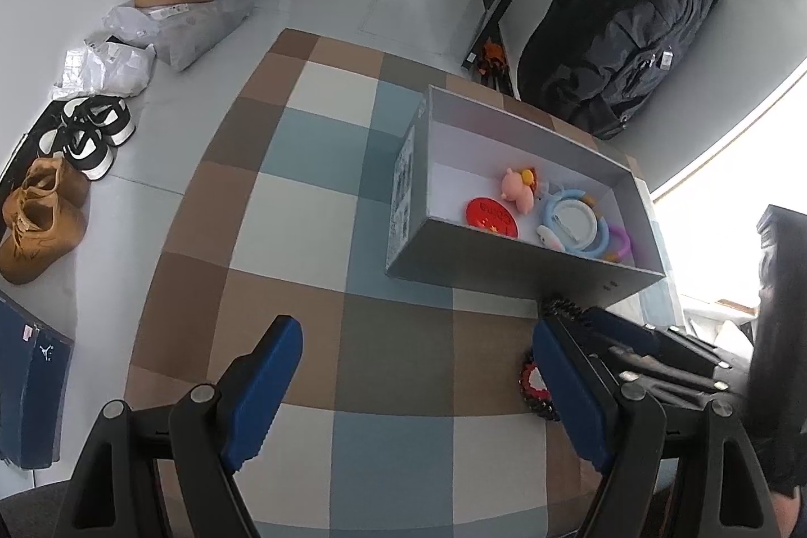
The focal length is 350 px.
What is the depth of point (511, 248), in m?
0.161
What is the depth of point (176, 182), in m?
0.586
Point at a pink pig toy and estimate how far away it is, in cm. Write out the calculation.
Location: (517, 191)
Endpoints: (517, 209), (518, 171)
Apparent size = √((518 - 517)² + (209 - 171)²) = 38 px
True size ≈ 2.7 cm
Distance = focal length × true size / apparent size = 350 × 2.7 / 38 = 24.9 cm
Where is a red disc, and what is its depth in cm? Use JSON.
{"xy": [486, 213], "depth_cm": 23.5}
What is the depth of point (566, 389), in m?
0.081
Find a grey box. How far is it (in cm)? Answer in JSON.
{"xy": [458, 149], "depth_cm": 23.7}
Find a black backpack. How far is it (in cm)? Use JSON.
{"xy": [605, 45], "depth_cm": 41.3}
